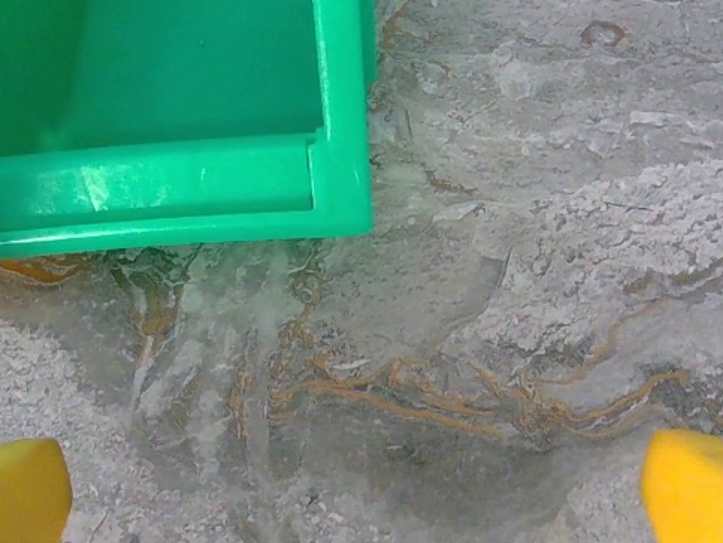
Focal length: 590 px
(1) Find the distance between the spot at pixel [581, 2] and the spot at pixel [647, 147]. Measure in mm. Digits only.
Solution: 63
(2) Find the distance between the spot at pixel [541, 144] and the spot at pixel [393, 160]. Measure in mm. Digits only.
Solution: 49
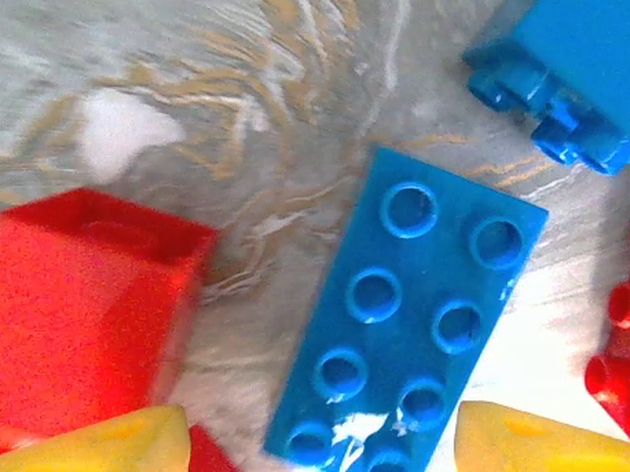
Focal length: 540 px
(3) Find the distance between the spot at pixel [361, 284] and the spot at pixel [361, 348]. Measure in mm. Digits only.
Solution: 12
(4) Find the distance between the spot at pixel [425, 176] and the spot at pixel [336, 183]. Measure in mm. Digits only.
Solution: 25
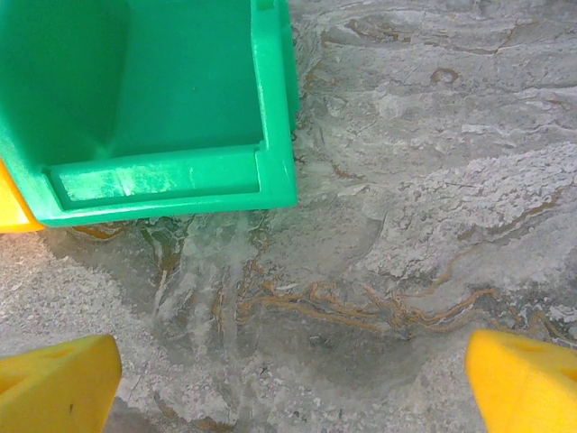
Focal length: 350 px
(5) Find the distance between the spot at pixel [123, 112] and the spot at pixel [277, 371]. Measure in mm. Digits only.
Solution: 175
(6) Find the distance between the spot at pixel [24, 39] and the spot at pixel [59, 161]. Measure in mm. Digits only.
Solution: 53
